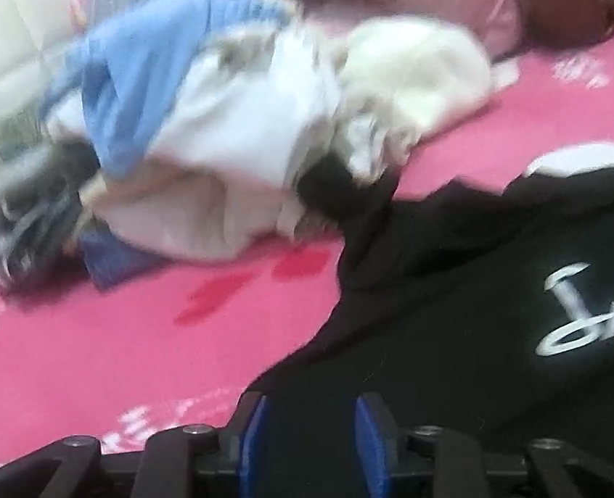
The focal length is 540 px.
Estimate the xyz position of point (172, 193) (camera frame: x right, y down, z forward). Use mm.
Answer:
(-124, -53, 487)

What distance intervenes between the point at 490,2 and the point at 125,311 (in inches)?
23.62

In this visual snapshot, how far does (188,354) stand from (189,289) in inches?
3.51

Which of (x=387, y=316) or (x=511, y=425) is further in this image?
(x=387, y=316)

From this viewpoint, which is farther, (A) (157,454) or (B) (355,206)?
(B) (355,206)

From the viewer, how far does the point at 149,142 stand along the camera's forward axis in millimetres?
440

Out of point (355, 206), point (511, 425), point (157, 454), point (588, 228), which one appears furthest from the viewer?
point (355, 206)

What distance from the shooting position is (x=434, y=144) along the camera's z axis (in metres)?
0.57

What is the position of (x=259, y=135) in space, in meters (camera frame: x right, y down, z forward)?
(-0.039, -0.094, 0.439)

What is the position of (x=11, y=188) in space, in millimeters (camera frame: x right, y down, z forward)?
(-344, -77, 566)

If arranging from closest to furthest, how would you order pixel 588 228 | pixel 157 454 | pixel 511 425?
pixel 157 454 < pixel 511 425 < pixel 588 228

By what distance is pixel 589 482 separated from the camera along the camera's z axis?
73 millimetres

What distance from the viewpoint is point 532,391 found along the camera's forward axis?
0.28 metres

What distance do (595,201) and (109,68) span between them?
0.42 meters

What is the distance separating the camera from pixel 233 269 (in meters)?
0.51

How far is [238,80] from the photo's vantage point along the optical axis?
1.500ft

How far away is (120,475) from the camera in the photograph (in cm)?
8.3

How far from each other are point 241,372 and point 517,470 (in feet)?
1.08

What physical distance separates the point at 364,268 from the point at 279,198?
115 millimetres

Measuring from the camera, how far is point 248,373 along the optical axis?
38.9 centimetres

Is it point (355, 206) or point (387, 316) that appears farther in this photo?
point (355, 206)

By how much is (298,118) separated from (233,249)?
14.5 centimetres

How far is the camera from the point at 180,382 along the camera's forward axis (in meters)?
0.41
